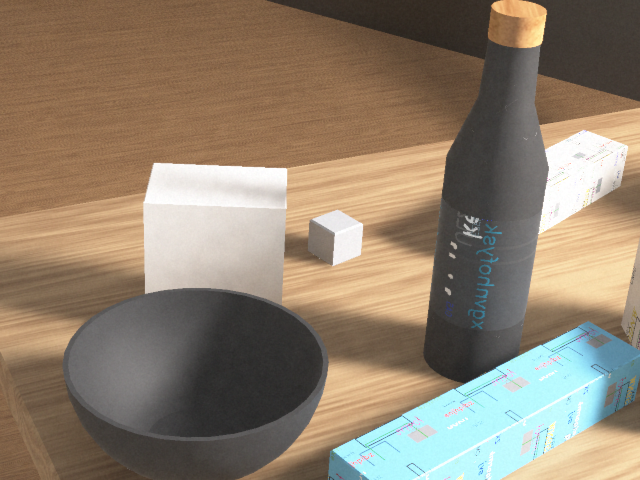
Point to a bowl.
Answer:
[195,382]

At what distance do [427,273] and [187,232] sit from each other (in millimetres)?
202

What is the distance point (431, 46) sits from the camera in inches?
151.31

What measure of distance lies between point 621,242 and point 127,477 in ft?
1.456

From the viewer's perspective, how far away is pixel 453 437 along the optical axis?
2.078 feet

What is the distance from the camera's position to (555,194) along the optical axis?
0.908m

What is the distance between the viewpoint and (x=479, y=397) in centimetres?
66.6

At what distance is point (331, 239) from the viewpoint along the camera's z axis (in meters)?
0.844

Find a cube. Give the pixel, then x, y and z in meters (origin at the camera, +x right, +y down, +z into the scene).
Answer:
(335,237), at (0.011, -0.002, 0.841)

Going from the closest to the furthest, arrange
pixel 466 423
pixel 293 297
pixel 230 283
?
pixel 466 423, pixel 230 283, pixel 293 297

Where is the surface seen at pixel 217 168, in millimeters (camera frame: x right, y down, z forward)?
(-66, -46, 766)

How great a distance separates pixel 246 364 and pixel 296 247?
0.606 ft

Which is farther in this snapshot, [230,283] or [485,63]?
[230,283]

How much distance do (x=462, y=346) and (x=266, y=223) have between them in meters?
0.141

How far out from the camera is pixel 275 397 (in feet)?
2.259

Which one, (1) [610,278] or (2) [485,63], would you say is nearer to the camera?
(2) [485,63]

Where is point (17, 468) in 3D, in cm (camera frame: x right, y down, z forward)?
(-49.9, 37.7, 196.7)

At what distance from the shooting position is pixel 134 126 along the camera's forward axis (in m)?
3.176

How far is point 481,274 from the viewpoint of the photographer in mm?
700
